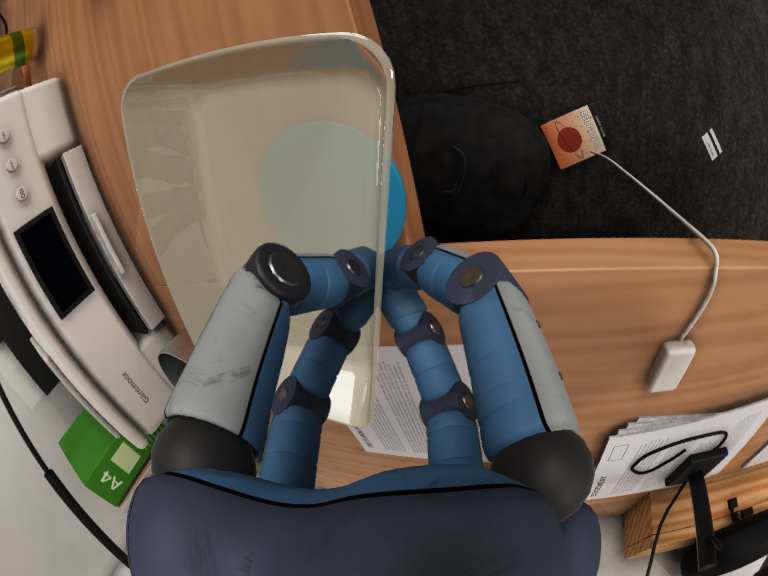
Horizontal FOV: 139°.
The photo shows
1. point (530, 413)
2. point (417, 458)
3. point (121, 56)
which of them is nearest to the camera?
point (530, 413)

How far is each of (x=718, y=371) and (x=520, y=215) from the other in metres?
0.655

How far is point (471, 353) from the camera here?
0.065 m

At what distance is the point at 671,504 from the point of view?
9.27 inches

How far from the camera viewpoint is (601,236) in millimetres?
806

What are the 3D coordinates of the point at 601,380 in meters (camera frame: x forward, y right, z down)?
(0.209, 0.177, 0.075)

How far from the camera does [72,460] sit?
0.298m

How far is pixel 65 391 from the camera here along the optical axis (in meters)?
0.436

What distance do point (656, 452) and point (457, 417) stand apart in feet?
1.060

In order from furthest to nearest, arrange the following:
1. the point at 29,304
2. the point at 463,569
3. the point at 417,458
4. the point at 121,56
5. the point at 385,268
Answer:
1. the point at 417,458
2. the point at 29,304
3. the point at 121,56
4. the point at 385,268
5. the point at 463,569

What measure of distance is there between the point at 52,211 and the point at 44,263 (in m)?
0.056

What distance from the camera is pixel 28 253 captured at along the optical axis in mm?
172

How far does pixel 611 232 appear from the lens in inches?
30.98

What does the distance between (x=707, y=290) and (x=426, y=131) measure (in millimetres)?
682

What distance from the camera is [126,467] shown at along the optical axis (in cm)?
34.3

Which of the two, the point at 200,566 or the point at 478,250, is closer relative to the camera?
the point at 200,566

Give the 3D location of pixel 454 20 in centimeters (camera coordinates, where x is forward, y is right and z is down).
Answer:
(59.1, 17.9, -67.9)

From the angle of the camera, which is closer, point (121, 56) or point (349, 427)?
point (121, 56)

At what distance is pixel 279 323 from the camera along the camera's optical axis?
0.217ft

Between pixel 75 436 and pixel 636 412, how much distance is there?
846mm

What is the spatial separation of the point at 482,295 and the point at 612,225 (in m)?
0.986

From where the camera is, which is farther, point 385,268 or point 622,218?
point 622,218

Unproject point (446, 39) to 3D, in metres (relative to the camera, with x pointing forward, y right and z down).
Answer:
(0.629, 0.160, -0.637)
